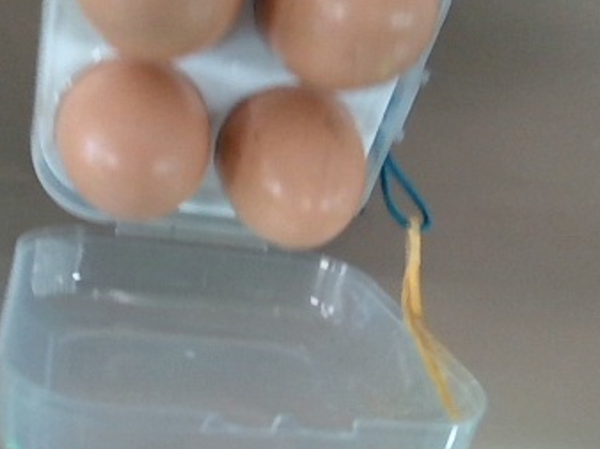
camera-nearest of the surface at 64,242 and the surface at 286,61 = surface at 286,61
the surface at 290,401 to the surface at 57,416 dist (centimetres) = 7.6
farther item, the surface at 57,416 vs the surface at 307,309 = surface at 307,309
